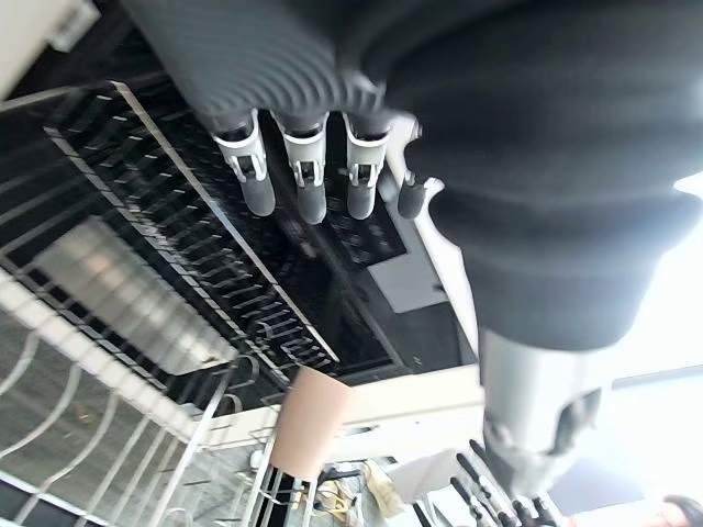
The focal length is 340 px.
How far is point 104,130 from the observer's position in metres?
0.355

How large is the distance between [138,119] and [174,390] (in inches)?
19.33

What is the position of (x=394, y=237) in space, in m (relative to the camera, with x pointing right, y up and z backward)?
(0.040, 0.050, -0.377)

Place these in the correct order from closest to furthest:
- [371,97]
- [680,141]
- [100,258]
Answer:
[680,141] → [371,97] → [100,258]

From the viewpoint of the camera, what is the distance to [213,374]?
0.601 meters

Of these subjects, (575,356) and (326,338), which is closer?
(575,356)

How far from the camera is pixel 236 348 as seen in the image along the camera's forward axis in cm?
54.5

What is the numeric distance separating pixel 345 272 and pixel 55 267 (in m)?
0.407

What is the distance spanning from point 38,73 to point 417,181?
0.411 meters

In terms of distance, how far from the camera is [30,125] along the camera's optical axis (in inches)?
13.83

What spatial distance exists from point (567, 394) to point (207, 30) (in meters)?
0.110

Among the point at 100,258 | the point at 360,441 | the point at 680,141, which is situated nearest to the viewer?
the point at 680,141

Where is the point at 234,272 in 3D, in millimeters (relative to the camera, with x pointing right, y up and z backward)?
(-167, 14, -463)

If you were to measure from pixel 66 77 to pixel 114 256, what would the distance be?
0.695ft

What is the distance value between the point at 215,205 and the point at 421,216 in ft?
0.805

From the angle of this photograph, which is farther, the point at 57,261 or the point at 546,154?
the point at 57,261

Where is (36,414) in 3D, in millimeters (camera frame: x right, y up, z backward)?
(-560, -229, -596)

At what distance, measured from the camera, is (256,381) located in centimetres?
59.5

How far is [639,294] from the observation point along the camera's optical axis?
63mm

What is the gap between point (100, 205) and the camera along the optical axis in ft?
1.339

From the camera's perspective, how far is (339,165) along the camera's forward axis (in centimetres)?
34.1

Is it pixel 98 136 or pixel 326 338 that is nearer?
pixel 98 136

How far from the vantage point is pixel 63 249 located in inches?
18.04
